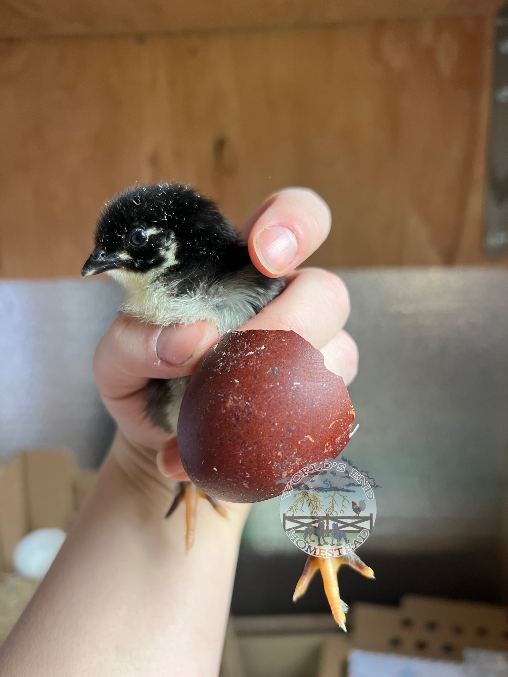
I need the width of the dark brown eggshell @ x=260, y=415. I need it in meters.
Just about 0.039 meters.
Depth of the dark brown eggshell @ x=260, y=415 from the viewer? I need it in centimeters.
Its depth is about 11.8 centimeters.
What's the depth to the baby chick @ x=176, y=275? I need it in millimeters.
Roughly 179 millimeters.
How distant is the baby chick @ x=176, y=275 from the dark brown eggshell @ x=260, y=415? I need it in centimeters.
Around 7.6 centimeters.
